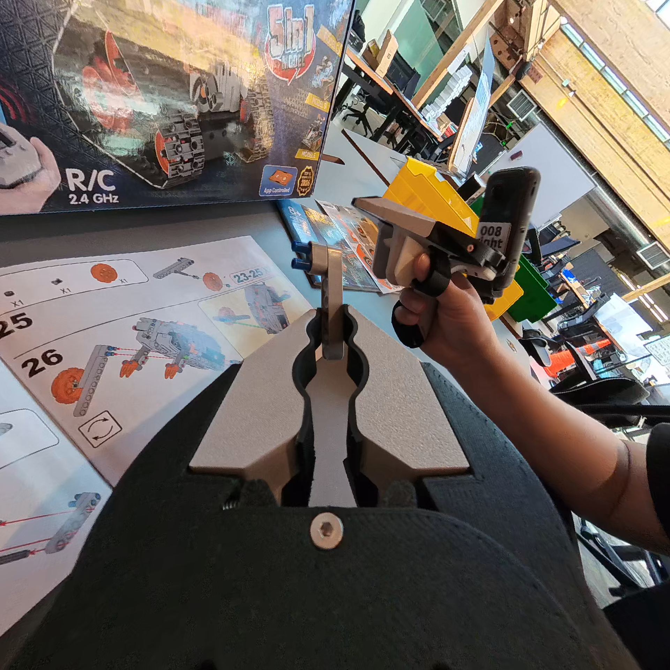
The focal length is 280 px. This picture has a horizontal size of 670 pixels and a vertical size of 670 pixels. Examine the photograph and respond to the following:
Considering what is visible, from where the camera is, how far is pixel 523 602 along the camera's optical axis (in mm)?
42

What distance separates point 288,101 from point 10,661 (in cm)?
32.7

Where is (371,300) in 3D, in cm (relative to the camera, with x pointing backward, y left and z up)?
(-34.3, -4.4, 4.2)

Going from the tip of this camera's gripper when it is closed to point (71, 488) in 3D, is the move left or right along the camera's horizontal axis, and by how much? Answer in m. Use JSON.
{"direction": "left", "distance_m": 0.094}

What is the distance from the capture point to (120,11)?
0.408 feet

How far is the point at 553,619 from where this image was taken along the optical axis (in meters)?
0.041

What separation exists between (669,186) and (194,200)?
311.83 inches

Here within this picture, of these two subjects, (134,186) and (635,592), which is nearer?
(134,186)

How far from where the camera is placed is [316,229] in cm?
33.9

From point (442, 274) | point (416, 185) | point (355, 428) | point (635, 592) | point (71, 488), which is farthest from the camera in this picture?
point (416, 185)

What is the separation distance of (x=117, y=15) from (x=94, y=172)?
6.7 centimetres

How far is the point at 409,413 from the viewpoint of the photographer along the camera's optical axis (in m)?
0.077

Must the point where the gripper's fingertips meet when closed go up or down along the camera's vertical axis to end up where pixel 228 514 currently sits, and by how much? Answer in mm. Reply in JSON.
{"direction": "down", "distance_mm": 48}

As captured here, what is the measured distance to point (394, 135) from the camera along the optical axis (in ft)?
15.516

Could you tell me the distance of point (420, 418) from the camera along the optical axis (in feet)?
0.247

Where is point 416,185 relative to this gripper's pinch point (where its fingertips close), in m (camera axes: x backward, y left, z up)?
(-0.297, -0.131, 0.225)

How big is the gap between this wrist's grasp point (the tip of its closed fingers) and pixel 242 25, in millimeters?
183

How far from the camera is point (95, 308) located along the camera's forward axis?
0.467 feet

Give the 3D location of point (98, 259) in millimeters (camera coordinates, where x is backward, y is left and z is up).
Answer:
(-158, 133, 42)

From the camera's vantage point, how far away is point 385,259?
258 millimetres

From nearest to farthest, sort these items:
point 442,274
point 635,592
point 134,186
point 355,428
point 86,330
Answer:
point 355,428 → point 86,330 → point 134,186 → point 442,274 → point 635,592

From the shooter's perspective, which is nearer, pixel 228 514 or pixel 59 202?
pixel 228 514

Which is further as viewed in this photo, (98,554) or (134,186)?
(134,186)

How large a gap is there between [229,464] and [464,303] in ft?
0.823

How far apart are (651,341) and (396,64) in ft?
15.664

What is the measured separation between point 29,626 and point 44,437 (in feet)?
0.190

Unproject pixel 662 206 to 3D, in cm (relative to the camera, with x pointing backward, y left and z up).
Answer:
(-498.5, -581.4, 227.4)
